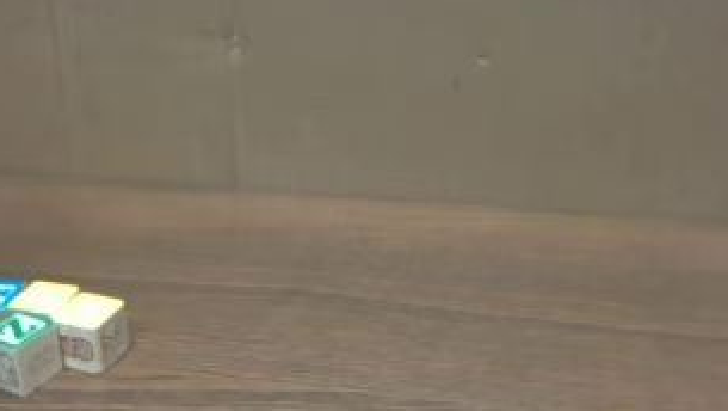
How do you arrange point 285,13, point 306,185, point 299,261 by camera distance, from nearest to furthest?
point 299,261
point 285,13
point 306,185

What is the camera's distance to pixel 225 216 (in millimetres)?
600

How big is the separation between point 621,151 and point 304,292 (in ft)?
0.877

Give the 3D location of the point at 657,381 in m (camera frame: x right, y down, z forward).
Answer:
(0.158, 0.095, 0.426)

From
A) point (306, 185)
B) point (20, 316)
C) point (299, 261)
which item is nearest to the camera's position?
point (20, 316)

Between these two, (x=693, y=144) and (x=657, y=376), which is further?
(x=693, y=144)

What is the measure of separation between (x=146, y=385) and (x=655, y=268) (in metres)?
0.347

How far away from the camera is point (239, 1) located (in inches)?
22.91

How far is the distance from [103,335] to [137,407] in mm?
44

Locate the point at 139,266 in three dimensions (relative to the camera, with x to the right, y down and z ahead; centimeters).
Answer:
(-15.5, 4.2, 52.5)

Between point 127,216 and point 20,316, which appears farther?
point 127,216

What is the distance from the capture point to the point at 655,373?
0.432 metres

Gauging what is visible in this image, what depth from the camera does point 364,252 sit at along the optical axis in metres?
0.552

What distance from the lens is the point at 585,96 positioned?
578 millimetres

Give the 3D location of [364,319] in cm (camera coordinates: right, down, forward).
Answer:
(-0.1, 6.9, 47.4)

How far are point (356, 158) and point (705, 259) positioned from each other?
0.265 m

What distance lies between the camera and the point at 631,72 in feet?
1.860

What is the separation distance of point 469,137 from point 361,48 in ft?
0.349

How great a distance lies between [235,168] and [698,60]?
358 mm

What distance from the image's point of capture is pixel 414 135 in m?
0.607

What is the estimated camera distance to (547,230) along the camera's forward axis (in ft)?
1.926

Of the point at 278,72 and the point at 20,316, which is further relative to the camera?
the point at 278,72

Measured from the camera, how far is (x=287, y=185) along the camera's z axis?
25.04 inches
